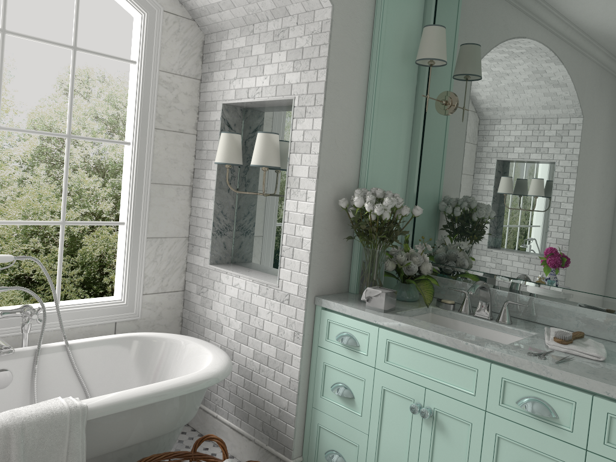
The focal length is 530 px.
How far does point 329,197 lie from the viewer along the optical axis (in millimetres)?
3022

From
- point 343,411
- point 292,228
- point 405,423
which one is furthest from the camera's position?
point 292,228

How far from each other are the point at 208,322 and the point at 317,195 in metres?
1.29

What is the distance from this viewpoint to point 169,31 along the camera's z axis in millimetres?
3539

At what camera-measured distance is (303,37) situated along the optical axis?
9.95 ft

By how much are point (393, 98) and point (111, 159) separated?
21.3 ft

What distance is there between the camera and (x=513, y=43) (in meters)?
2.99

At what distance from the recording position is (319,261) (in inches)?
119

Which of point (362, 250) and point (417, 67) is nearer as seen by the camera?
point (362, 250)

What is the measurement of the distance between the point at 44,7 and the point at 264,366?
6883 mm

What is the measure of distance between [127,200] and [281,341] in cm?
136

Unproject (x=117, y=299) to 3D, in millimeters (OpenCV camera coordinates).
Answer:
(-1249, 593, 3486)

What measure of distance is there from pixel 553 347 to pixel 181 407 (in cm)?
179

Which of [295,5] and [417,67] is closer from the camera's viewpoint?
[295,5]

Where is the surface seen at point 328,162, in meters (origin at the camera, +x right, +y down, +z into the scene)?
(0.12, -0.26, 2.99)

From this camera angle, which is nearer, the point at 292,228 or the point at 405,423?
the point at 405,423

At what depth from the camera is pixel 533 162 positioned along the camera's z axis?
2.89 meters

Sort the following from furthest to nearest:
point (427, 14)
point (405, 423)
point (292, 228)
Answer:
point (427, 14)
point (292, 228)
point (405, 423)

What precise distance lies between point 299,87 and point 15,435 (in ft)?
7.01

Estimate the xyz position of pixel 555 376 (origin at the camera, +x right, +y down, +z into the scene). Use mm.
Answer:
(971, 660, 2091)

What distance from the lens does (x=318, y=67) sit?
294 centimetres

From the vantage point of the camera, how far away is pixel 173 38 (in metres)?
3.56

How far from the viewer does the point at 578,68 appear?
275cm
